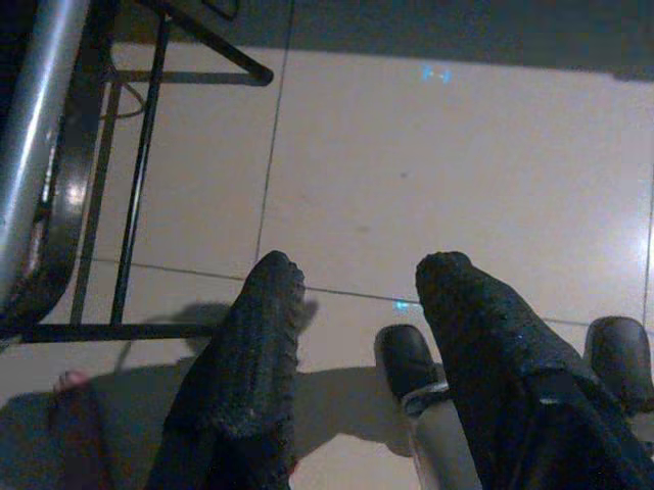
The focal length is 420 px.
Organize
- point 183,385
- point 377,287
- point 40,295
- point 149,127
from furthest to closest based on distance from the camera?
point 377,287 → point 149,127 → point 40,295 → point 183,385

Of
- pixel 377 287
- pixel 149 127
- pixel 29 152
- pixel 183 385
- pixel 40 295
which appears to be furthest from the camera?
pixel 377 287

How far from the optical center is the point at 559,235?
0.611m

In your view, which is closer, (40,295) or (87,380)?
(40,295)

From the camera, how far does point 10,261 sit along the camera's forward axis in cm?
22.9

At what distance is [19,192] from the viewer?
230 mm

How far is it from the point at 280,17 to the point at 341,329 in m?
0.530

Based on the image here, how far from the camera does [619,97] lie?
625 millimetres

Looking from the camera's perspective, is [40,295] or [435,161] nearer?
[40,295]

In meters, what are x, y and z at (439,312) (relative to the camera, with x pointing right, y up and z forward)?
(0.024, -0.015, 0.092)

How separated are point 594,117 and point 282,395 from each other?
0.727 meters

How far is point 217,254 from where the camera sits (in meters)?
0.681

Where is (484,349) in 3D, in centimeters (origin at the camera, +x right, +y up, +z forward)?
(2.6, -1.8, 6.9)

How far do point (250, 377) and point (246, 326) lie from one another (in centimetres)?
1.1

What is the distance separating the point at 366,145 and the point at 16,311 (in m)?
0.520

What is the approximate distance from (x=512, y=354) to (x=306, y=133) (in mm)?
653

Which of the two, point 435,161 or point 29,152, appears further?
point 435,161

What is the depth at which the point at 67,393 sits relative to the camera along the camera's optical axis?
69.0 cm

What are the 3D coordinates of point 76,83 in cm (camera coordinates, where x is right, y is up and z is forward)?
(-17.0, 10.8, 27.3)

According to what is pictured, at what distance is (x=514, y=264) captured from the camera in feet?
2.015

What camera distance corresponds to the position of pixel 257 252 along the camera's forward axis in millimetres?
671

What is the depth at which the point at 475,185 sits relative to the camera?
0.634 metres
